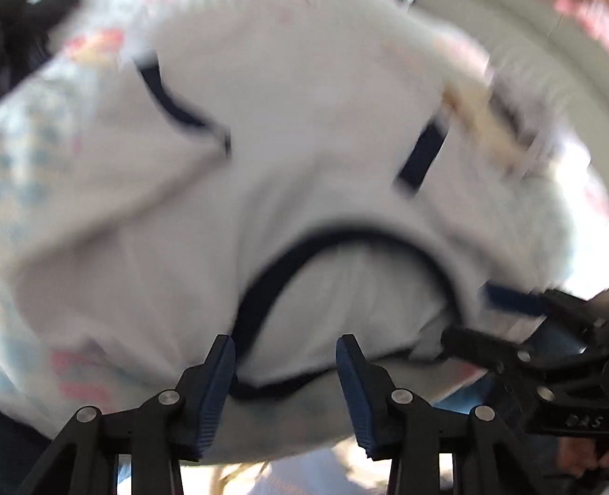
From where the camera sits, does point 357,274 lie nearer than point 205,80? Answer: yes
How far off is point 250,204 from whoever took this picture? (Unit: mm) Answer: 147 millimetres
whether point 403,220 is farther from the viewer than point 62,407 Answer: yes
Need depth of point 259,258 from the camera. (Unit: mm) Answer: 139 millimetres
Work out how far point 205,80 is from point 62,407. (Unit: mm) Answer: 226 millimetres
